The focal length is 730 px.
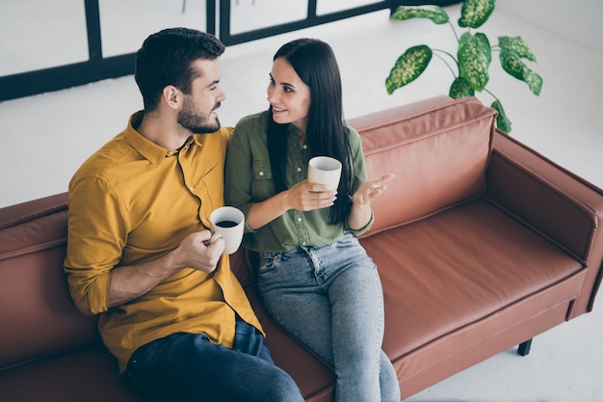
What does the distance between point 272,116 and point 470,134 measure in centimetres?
83

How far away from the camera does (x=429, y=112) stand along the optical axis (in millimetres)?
2590

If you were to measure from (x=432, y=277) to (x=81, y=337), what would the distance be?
3.54ft

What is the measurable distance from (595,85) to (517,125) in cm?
87

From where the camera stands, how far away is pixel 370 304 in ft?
6.71

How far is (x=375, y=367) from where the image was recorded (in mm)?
1933

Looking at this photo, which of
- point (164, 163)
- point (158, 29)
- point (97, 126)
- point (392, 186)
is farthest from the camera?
point (158, 29)

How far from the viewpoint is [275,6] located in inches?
198

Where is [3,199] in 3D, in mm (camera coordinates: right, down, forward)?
(-1350, -9, 3287)

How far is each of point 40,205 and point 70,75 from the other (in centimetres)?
237

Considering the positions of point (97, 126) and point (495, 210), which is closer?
point (495, 210)

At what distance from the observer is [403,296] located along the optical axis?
2.23 meters

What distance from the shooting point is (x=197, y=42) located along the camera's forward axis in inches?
73.9

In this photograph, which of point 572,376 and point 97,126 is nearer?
point 572,376

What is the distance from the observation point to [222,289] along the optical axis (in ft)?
6.41

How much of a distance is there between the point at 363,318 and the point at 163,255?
57cm

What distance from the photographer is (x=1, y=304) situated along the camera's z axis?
181cm

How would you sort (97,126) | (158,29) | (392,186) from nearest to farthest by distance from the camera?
1. (392,186)
2. (97,126)
3. (158,29)

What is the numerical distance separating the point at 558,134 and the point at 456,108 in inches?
66.6

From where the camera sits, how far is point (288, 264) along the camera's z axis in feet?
7.02

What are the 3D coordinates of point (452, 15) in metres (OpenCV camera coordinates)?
(1.13, -1.39, 5.46)

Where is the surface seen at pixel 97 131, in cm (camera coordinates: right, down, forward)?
(-106, -36, 379)

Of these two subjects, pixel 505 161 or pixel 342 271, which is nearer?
pixel 342 271
